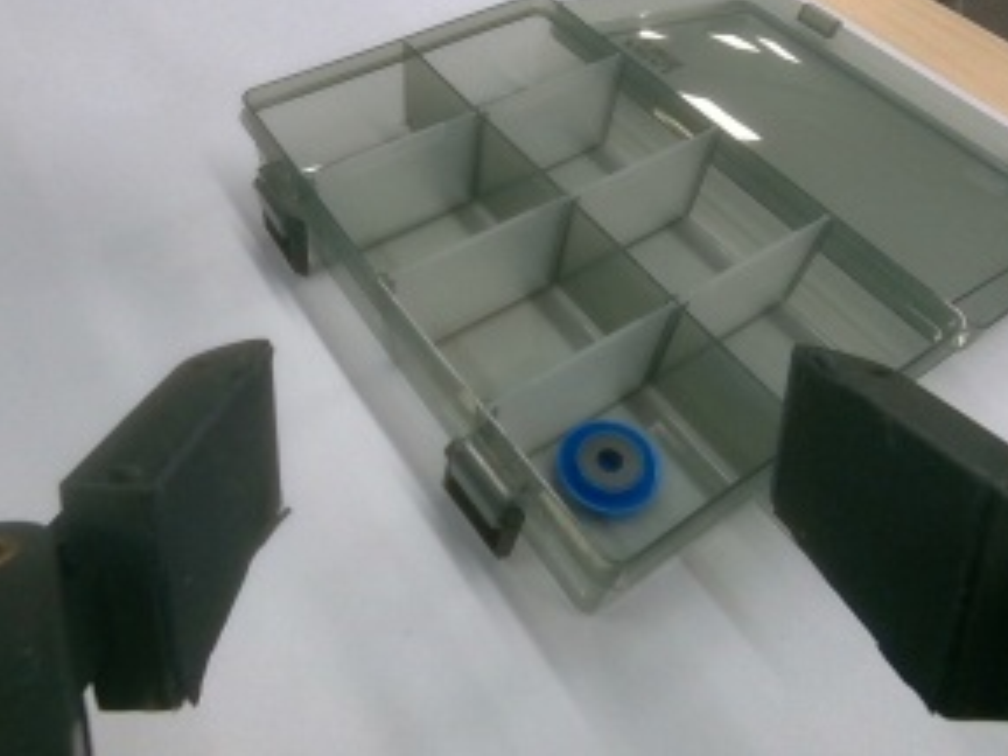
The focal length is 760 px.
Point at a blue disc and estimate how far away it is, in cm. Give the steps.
Location: (603, 456)
Edges: (558, 469), (656, 469)
Size in pixels = 656 - 558 = 98 px
Actual size ≈ 2.7 cm
Depth = focal length × actual size / size in pixels = 760 × 2.7 / 98 = 20.9 cm
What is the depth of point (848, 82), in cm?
33.0
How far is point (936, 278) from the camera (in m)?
0.266
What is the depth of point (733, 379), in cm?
19.9
